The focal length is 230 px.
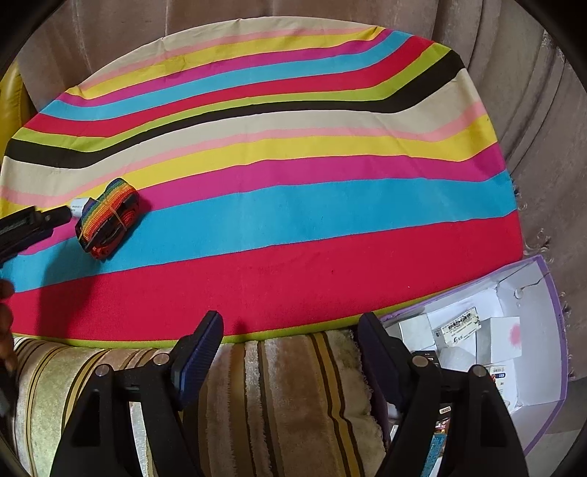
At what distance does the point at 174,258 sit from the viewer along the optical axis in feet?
0.56

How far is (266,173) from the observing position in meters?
0.22

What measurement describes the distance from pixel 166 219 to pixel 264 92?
0.988 feet

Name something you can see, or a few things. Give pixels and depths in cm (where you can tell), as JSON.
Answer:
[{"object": "purple-rimmed white box", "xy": [546, 331]}, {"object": "striped plush blanket", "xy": [279, 397], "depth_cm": 9.6}]

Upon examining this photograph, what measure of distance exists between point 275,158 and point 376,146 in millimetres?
129

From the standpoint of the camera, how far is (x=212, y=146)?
9.64 inches

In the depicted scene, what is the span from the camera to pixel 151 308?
0.15 meters

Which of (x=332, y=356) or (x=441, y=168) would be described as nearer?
(x=332, y=356)

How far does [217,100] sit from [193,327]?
0.38 metres

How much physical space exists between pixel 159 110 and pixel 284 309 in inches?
17.29

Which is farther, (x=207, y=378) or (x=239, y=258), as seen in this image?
(x=239, y=258)

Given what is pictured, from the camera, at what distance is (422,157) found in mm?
242

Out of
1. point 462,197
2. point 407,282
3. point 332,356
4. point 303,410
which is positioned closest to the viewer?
point 303,410

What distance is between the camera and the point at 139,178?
0.734 feet

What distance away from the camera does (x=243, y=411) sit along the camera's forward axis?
0.09 metres

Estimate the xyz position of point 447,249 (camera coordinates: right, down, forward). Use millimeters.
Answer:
(147, -3, 174)

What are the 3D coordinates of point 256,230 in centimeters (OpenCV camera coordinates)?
(-2.8, -1.8, 18.3)

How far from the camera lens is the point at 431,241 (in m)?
0.18
